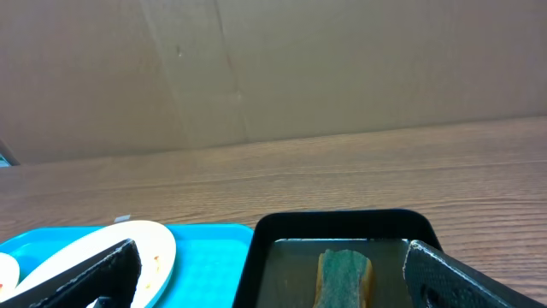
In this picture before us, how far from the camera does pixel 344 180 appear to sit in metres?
0.453

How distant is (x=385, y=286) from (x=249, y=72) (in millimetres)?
457

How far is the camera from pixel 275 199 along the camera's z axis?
43.9 centimetres

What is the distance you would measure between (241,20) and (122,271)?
1.751 ft

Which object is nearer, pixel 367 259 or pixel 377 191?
pixel 367 259

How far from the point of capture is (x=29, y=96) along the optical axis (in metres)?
0.695

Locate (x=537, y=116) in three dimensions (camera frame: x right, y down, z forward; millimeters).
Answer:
(520, -70, 537)

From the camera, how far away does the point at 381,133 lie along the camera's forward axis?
0.586 m

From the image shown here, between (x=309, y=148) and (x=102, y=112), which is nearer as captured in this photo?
(x=309, y=148)

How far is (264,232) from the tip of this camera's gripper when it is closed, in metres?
0.250

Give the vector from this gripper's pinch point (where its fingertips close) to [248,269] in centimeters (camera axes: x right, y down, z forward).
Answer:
(-2.3, 8.5, 19.1)

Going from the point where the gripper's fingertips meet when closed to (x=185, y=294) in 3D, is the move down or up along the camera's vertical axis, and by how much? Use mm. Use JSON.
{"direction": "down", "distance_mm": 121}

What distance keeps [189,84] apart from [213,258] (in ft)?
1.317

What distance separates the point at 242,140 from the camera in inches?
26.05

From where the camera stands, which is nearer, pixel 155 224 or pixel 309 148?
pixel 155 224

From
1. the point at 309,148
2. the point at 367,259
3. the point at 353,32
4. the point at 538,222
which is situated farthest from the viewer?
the point at 309,148

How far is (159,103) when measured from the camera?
0.642 m

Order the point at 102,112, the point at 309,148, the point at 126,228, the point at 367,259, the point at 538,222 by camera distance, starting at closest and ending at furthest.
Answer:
the point at 367,259 → the point at 538,222 → the point at 126,228 → the point at 309,148 → the point at 102,112

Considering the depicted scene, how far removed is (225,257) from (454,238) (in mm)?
270

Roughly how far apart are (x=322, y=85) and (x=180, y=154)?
366 millimetres

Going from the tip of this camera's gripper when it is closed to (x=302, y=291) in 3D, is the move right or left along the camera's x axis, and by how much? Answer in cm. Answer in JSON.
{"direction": "right", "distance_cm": 3.3}

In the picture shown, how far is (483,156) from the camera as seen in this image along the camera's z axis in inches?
17.56

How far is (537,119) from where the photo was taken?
1.737 feet

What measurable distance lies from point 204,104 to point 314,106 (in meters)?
0.247

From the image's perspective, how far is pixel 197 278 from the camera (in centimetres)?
32.1

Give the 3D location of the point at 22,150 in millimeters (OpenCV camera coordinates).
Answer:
(-721, -8, 797)

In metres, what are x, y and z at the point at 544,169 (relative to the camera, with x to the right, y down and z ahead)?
(0.391, 0.024, 0.393)
